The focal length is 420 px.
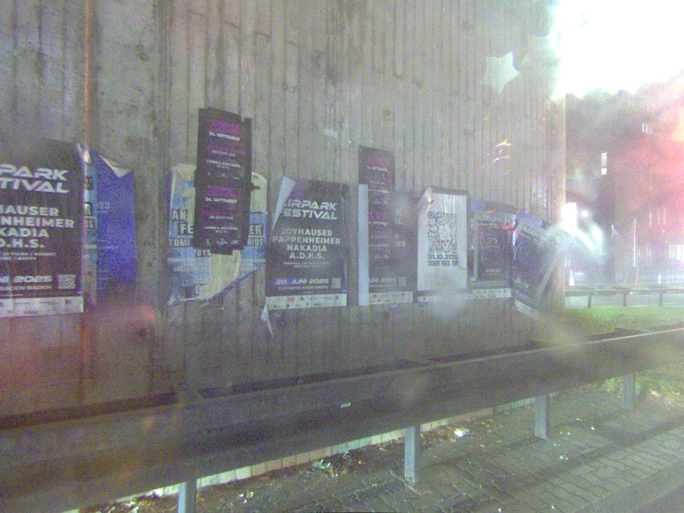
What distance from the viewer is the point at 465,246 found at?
362cm

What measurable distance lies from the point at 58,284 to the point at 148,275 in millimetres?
415

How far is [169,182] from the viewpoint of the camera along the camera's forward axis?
2412 mm

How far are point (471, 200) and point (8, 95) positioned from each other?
3.17m

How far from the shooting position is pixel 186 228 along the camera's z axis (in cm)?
249

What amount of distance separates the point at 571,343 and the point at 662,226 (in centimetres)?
5202

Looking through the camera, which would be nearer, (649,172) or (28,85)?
(28,85)

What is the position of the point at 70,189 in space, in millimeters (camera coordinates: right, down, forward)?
(-1371, -325, 2188)

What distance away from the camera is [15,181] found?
6.90 ft

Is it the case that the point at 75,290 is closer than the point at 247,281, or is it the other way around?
the point at 75,290

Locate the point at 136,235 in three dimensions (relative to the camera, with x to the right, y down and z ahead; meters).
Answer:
(-1.14, -0.11, 2.39)

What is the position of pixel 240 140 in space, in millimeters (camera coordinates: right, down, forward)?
(-629, -691, 2637)

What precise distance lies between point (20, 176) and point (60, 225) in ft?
0.91

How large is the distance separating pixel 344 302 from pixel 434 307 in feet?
2.90

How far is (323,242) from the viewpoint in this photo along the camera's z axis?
9.61 ft

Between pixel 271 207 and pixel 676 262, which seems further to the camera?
pixel 676 262

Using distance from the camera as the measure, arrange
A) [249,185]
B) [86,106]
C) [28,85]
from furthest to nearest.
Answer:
[249,185] → [86,106] → [28,85]

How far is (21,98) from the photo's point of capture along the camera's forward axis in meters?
2.12

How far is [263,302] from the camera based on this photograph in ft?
8.88

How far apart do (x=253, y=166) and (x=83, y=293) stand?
1.16 meters

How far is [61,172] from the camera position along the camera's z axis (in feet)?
7.14

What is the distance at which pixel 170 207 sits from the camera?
245cm

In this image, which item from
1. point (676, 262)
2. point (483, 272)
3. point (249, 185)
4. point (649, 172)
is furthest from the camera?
point (676, 262)
